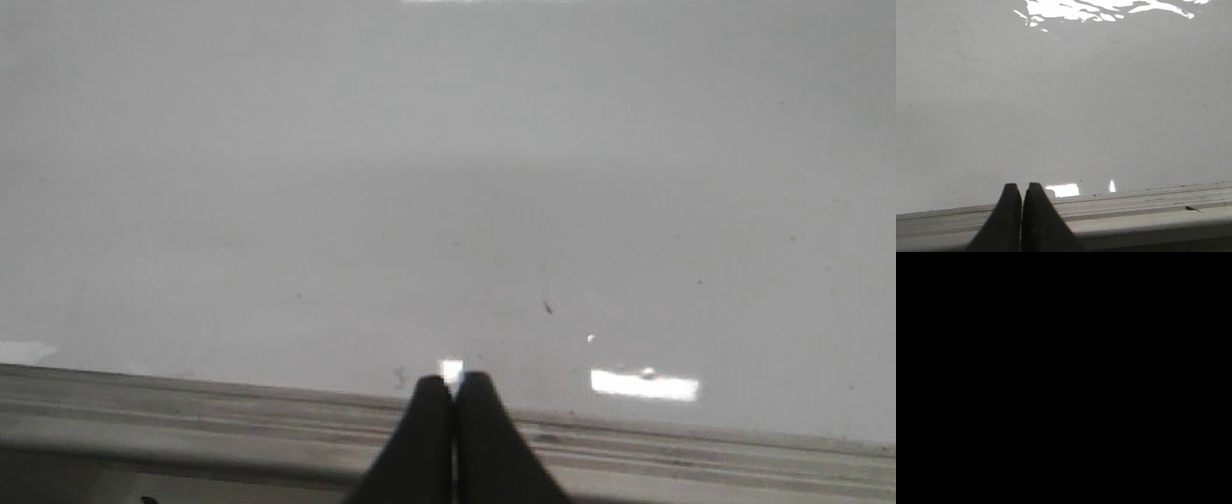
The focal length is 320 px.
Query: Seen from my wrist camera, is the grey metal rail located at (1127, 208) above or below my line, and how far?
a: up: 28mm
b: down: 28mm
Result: b: down: 28mm
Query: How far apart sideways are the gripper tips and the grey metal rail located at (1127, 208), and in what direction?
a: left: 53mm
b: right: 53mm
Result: b: right: 53mm
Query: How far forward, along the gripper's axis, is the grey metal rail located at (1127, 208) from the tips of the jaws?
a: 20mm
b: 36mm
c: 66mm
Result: b: 36mm
